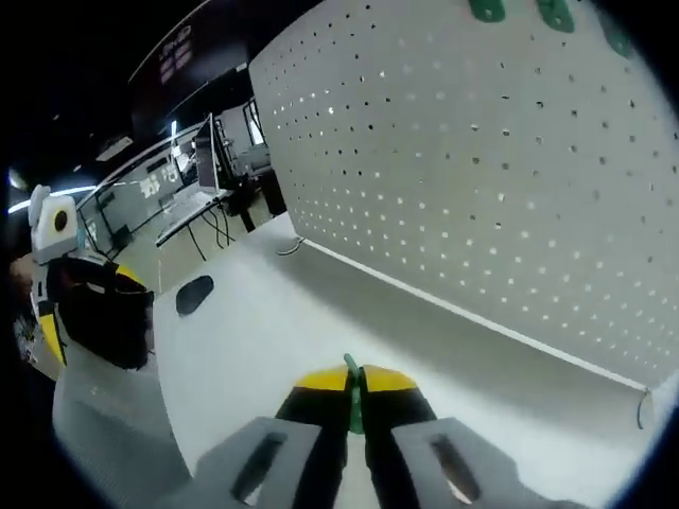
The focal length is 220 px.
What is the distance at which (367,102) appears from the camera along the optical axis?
0.174 metres

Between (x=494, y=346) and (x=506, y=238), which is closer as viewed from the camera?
(x=506, y=238)

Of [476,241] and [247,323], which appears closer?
[476,241]

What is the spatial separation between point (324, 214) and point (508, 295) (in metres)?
0.272

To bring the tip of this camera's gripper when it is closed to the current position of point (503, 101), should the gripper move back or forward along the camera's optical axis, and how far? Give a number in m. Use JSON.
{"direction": "back", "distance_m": 0.030}

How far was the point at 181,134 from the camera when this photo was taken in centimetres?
377.6

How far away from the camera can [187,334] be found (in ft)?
0.954

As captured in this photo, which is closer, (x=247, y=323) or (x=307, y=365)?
(x=307, y=365)

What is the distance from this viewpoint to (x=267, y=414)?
18.4 cm

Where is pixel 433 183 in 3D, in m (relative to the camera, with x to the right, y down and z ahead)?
(0.071, -0.068, 0.182)

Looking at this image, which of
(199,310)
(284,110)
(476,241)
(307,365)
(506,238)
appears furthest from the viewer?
(199,310)

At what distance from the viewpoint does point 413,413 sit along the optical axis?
6.1 centimetres

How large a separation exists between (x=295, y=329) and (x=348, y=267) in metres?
0.131

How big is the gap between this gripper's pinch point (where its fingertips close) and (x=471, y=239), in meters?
0.134

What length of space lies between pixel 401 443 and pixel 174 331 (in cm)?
43.3

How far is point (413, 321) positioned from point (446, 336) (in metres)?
0.044

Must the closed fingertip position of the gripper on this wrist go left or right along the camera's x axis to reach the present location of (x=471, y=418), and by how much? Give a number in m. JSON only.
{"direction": "right", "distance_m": 0.097}

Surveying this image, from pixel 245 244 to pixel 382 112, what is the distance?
448 mm

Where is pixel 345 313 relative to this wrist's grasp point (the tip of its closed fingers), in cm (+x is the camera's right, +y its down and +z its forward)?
(-2.1, 1.4, 15.7)

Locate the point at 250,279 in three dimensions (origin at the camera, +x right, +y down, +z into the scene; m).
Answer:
(-0.189, 0.036, 0.384)

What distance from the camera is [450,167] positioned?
0.161 m

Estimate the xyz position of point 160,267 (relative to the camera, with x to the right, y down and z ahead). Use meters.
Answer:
(-2.764, 0.110, 2.340)

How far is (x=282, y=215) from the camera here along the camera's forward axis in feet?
1.948

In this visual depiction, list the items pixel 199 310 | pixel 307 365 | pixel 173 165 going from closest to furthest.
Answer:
1. pixel 307 365
2. pixel 199 310
3. pixel 173 165

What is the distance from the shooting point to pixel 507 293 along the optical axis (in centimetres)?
18.1

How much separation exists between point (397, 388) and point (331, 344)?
18.4 centimetres

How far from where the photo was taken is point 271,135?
31.8cm
